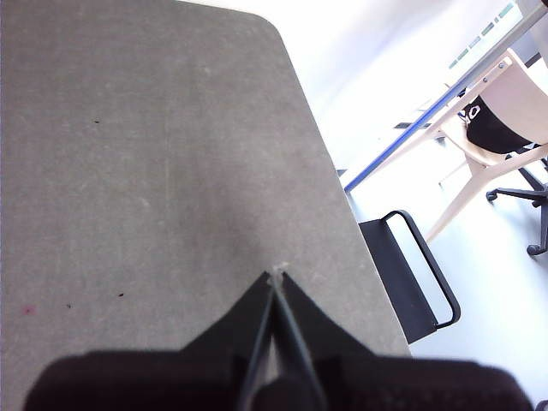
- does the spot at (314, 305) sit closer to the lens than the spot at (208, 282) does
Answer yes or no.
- yes
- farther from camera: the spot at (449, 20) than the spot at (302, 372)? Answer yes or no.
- yes
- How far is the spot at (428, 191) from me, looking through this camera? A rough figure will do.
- 2.07 meters
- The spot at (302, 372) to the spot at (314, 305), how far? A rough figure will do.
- 0.02 meters
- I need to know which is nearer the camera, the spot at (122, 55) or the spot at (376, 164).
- the spot at (122, 55)
